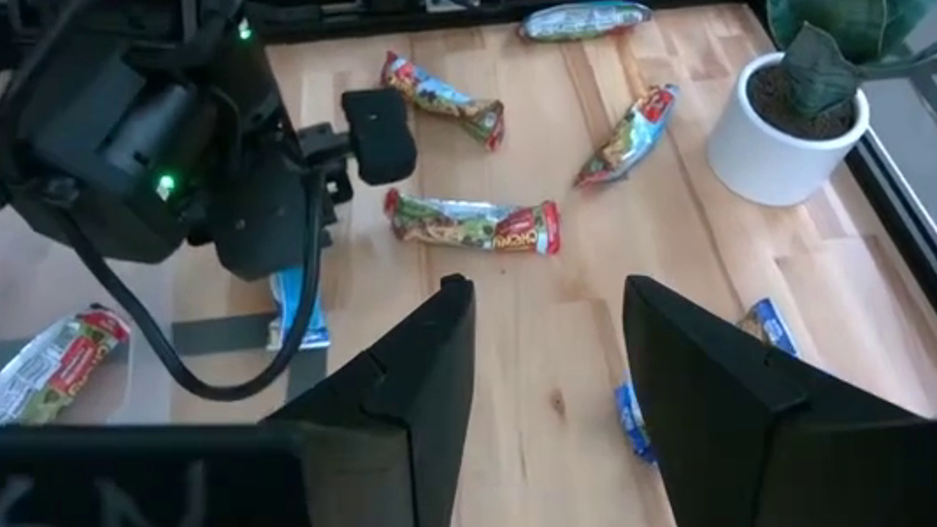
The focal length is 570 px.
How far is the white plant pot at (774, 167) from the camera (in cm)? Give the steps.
Real size ≈ 8.8 cm
Edges: (726, 107), (840, 162)
Apparent size = √((840 - 726)² + (162 - 107)²) = 127 px
Depth = focal length × real size / apparent size = 570 × 8.8 / 127 = 39.5 cm
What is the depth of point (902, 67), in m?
0.328
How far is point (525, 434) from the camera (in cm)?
35.2
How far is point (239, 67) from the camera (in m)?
0.263
